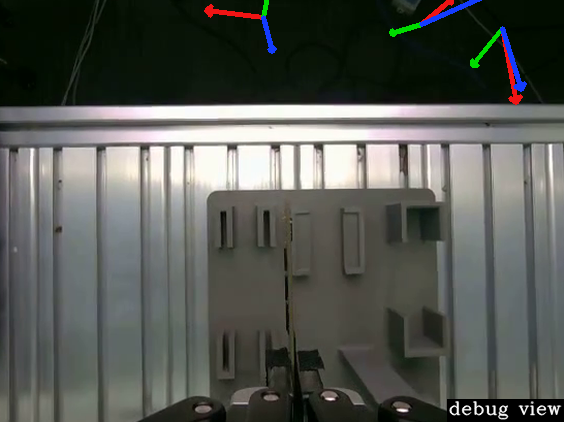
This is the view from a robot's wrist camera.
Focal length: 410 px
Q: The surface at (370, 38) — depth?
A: The depth of the surface at (370, 38) is 124.3 centimetres.
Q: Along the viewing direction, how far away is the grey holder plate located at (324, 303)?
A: The camera depth at the grey holder plate located at (324, 303) is 36.8 centimetres.
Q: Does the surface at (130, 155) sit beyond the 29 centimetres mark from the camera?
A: Yes
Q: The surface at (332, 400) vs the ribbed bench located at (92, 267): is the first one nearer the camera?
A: Yes
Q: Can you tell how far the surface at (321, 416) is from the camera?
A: The range from the camera to the surface at (321, 416) is 10.3 centimetres.
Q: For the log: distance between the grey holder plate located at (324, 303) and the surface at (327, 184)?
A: The 3D distance between the grey holder plate located at (324, 303) and the surface at (327, 184) comes to 10.9 centimetres.
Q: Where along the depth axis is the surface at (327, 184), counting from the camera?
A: The surface at (327, 184) has a depth from the camera of 37.9 centimetres.
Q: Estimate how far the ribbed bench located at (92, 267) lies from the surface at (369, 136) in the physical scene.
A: The segment joining the surface at (369, 136) and the ribbed bench located at (92, 267) has a length of 28.1 centimetres.
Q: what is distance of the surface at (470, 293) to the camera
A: From where the picture was taken, the surface at (470, 293) is about 38.5 centimetres away.
